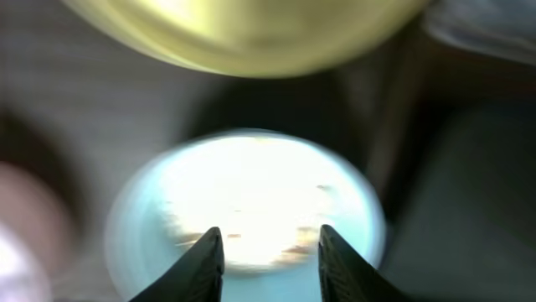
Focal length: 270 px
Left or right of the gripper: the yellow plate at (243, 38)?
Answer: Looks like left.
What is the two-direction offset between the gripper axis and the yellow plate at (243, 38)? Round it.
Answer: Move the gripper 0.01 m to the left and 0.07 m up.
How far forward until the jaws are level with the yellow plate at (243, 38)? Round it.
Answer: The yellow plate at (243, 38) is 0.07 m ahead.
